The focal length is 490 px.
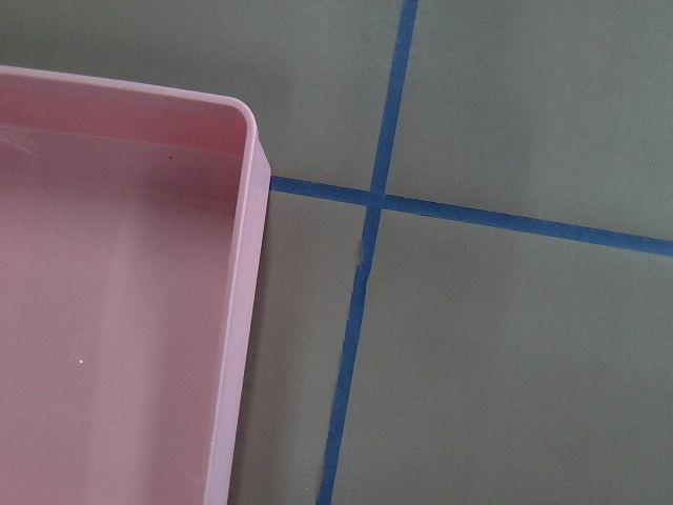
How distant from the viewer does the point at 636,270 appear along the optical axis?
1.067ft

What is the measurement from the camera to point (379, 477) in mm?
332

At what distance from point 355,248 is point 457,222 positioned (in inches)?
2.79

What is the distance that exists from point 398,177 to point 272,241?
0.095 m

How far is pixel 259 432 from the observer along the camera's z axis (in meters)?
0.333

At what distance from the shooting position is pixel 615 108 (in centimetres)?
32.4

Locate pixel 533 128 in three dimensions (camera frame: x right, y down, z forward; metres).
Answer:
(0.131, -0.082, 0.326)

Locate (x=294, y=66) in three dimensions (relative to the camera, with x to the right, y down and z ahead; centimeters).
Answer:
(-2.9, -12.5, 33.0)

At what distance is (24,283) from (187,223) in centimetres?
12.1

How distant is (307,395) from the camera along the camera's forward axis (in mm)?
332

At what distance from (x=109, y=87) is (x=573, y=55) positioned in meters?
0.287

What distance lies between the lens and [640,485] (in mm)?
327

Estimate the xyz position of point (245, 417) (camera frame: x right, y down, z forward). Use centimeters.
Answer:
(-6.3, 11.4, 33.4)

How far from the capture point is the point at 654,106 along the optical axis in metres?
0.323

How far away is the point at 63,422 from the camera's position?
0.334 m

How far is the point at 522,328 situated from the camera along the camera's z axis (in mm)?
328

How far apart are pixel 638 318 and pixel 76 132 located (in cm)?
40.0

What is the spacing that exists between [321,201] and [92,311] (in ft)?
0.572
